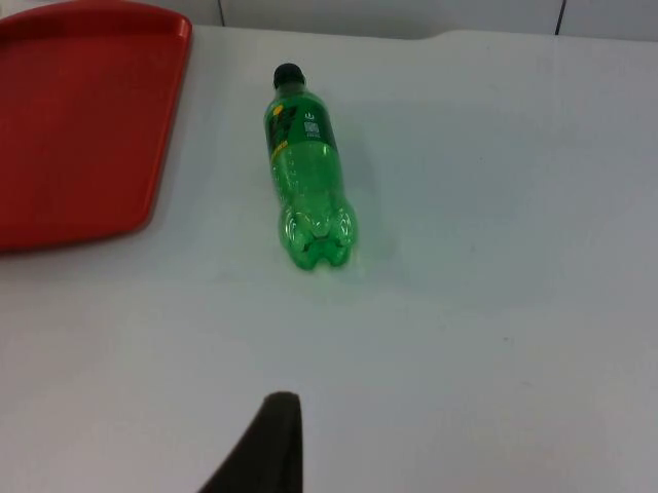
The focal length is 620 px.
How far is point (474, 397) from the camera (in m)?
0.428
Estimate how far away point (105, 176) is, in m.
0.584
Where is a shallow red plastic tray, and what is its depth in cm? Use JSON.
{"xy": [82, 113], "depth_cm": 64.6}
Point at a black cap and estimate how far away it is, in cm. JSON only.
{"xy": [289, 75], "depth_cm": 60.6}
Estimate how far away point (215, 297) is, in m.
0.494
